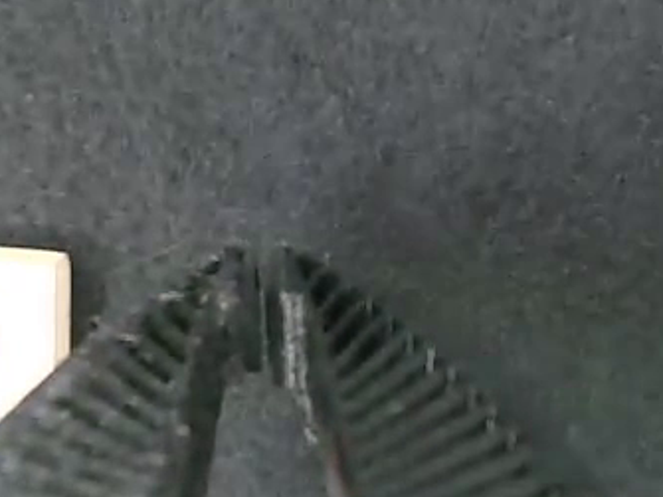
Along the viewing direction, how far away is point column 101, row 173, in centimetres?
13.9
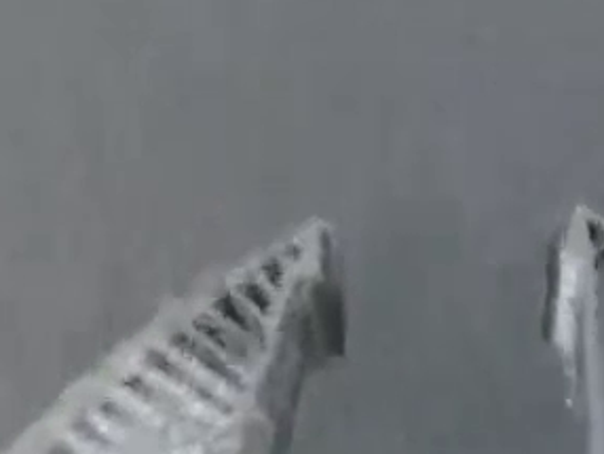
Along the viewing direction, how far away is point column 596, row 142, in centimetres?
23.3
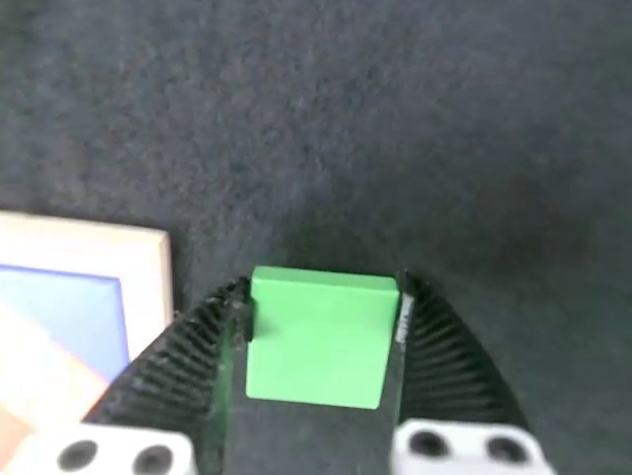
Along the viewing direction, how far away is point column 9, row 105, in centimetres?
11.6
